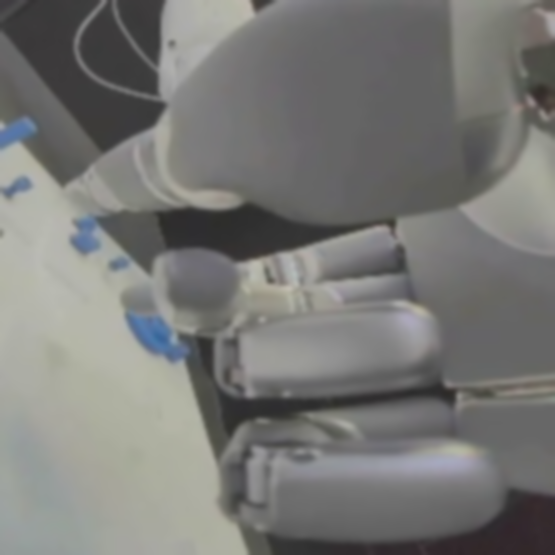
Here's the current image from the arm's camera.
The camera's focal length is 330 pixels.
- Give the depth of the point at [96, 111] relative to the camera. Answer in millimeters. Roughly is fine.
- That's 657 millimetres.
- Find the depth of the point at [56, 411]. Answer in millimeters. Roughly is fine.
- Somewhere near 164 millimetres.
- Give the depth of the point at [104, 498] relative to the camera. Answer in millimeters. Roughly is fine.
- It's 153 millimetres away.
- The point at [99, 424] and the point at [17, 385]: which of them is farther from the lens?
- The point at [99, 424] is the more distant one.
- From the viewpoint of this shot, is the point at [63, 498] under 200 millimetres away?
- yep
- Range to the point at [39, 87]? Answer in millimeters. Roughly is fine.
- Approximately 506 millimetres.
